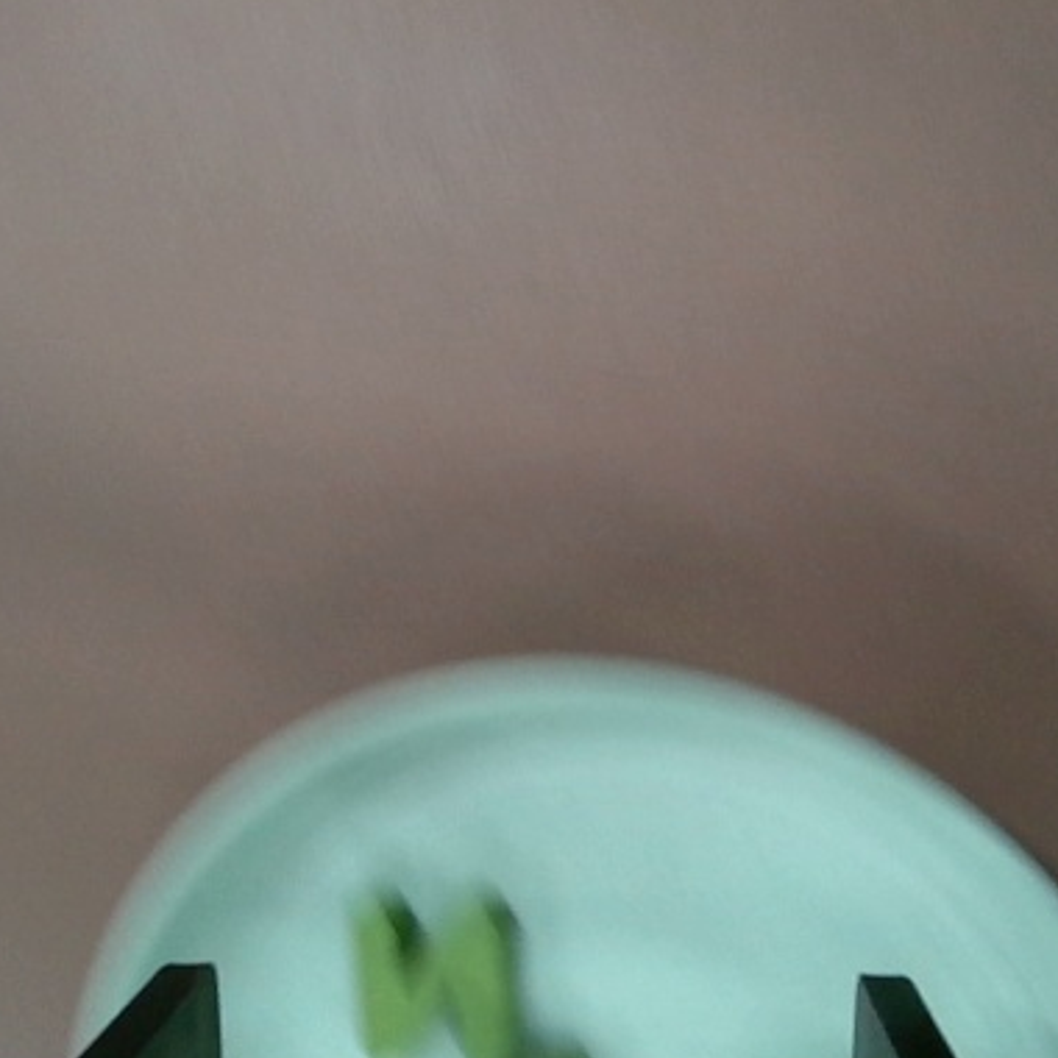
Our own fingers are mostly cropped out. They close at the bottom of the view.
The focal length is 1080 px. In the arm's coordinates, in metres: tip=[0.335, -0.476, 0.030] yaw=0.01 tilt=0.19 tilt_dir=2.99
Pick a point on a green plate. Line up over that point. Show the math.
Green plate: at (705, 853)
Spot straight below the gripper: (583, 949)
Gap right in the picture: about 0.022 m
Gap up in the picture: about 0.019 m
Picture right, in the arm's axes = (cos(yaw), sin(yaw)) = (cos(0.01), sin(0.01)) = (1.000, 0.010)
Picture up, in the arm's axes = (-sin(yaw), cos(yaw)) = (-0.010, 1.000)
Move = gap right * picture right + gap up * picture up = 0.022 * (1.000, 0.010) + 0.019 * (-0.010, 1.000) = (0.022, 0.019) m
Goal = tip + move = (0.335, -0.476) + (0.022, 0.019) = (0.357, -0.457) m
Distance to move = sqrt(0.022^2 + 0.019^2) = 0.029 m
Lined up already (within 0.02 m)? 0.029 >= 0.02, so no
